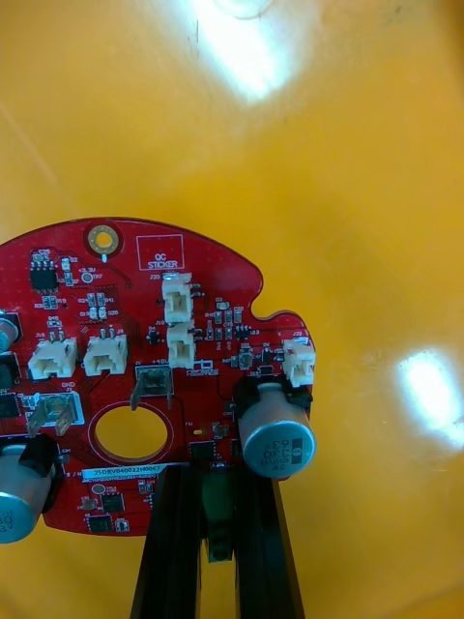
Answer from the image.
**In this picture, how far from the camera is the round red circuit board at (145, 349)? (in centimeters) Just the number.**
9.1

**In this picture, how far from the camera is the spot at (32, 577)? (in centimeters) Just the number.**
16.5

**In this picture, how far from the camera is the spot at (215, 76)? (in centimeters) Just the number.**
11.0

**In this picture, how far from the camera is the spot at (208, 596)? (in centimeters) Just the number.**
17.3

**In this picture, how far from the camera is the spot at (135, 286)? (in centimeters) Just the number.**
8.6

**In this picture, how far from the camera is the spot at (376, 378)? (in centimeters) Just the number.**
14.1

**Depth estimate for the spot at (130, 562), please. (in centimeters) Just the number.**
16.4

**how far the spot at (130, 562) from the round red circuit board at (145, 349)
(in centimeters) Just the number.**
12.8

